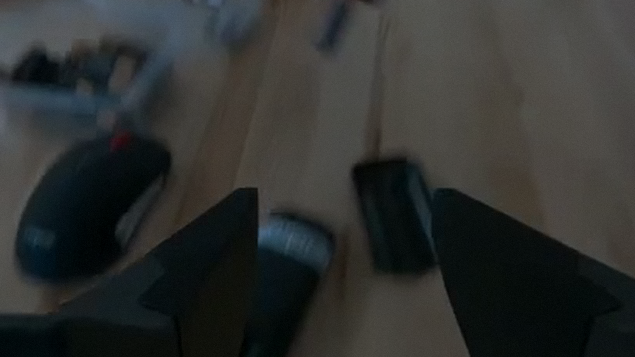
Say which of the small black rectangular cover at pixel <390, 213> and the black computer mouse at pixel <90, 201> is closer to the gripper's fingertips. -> the small black rectangular cover
